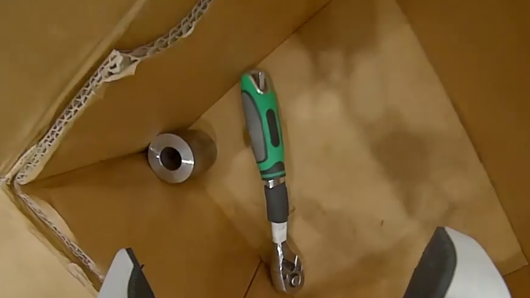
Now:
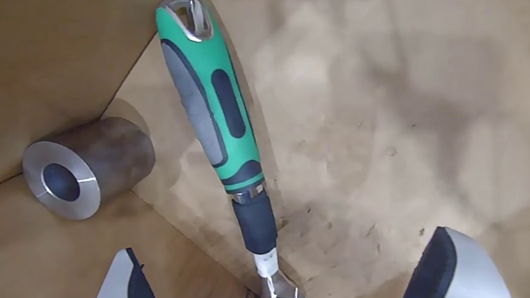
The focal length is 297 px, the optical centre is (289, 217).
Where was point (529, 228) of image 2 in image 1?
[451, 225]
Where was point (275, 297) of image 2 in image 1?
[282, 258]
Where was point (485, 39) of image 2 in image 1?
[418, 108]
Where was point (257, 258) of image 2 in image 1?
[273, 227]
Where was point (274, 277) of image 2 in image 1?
[282, 244]
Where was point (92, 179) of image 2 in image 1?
[190, 158]
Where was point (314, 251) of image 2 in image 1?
[311, 232]
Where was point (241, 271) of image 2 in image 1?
[258, 244]
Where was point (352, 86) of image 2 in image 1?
[343, 127]
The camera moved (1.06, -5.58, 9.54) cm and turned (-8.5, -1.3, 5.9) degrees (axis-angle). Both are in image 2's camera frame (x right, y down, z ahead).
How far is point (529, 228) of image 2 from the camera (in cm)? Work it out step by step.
Same point in image 1: (451, 225)
Lens distortion: too large to triangulate
Estimated depth ≈ 17.5 cm
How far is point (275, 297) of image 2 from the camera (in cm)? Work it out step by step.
Same point in image 1: (282, 258)
Lens distortion: small
Corrected for the turn = (282, 258) rotated by (8.5, 1.3, -5.9) degrees = (291, 214)
Parallax in y = 214 − 297 = -83 px
Pixels from centre = 214 − 217 = -3 px
Depth = (focal length × move down − pixels from centre × move ahead) ÷ parallax = (297 × (-5.58) − (-3) × 9.54) ÷ (-83) = (-1657.26 − (-28.62)) ÷ (-83) = -1628.64 ÷ (-83) = 19.6 cm
